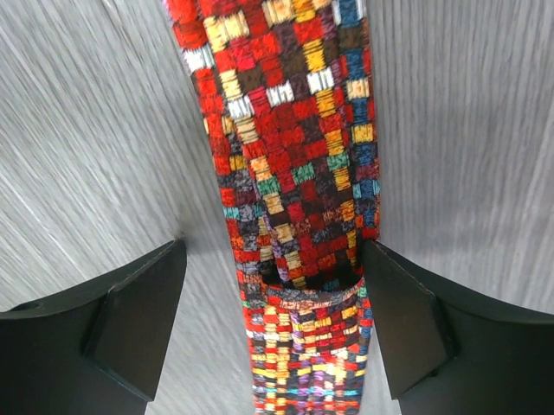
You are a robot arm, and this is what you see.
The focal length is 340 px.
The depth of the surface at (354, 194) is 12.8 centimeters.
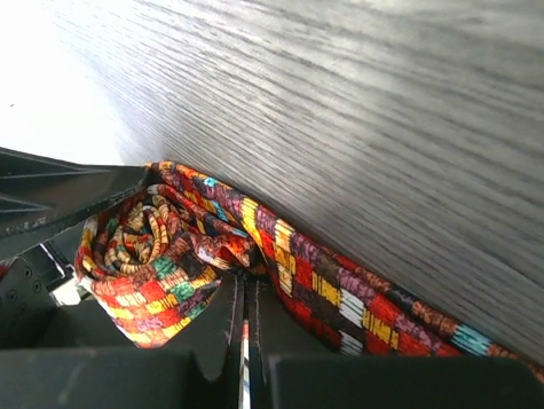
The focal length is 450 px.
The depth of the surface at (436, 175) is 6.3 centimeters.
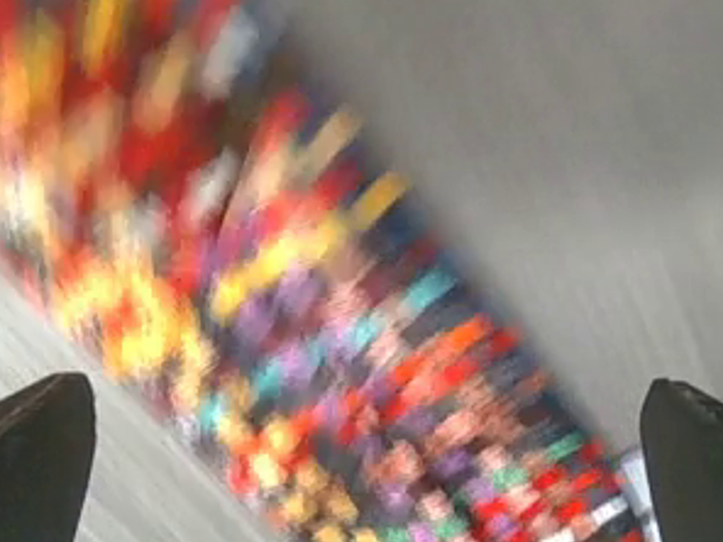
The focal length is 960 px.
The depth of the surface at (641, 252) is 20.4 centimeters.
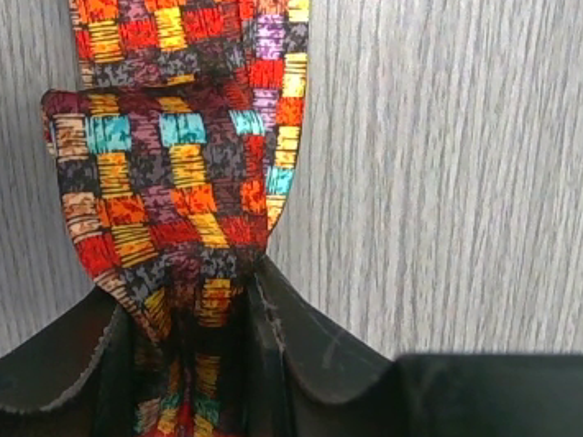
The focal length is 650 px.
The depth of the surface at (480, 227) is 16.4 centimeters.
